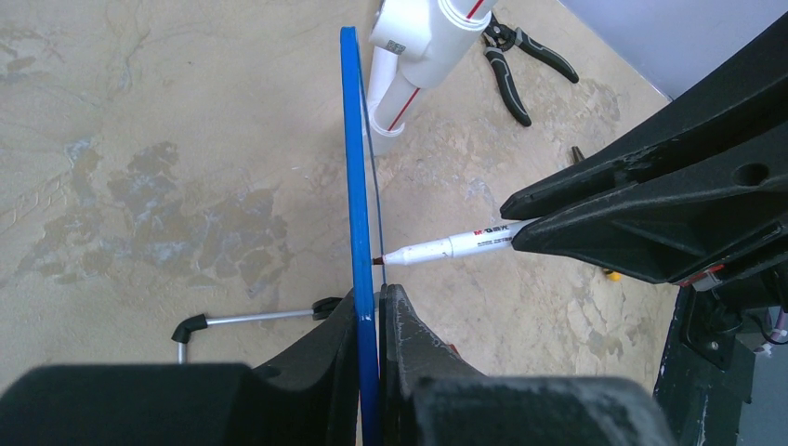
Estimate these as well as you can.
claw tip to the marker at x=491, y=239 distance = 5.3 cm
